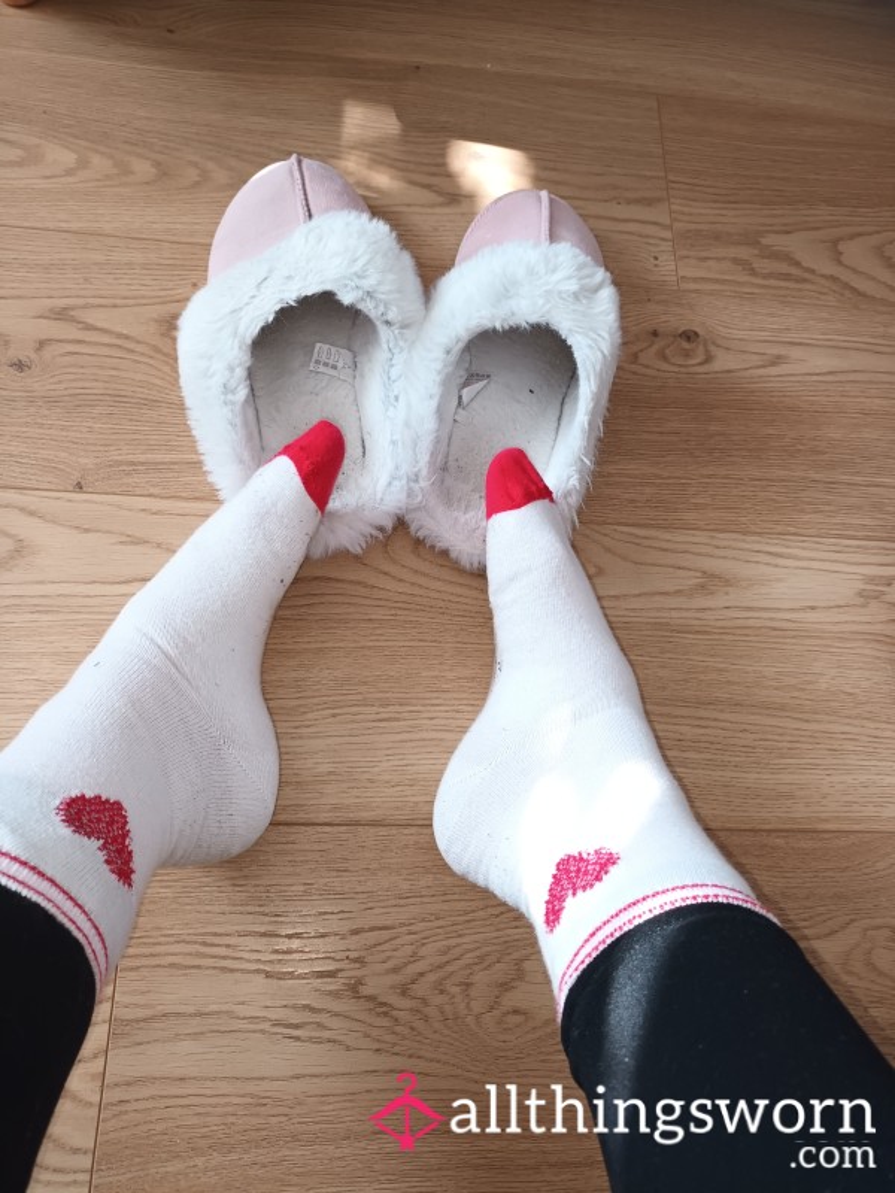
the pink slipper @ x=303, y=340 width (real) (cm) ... 14.6
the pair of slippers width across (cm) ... 26.4
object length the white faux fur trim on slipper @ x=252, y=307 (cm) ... 19.8
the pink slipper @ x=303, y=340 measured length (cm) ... 23.8
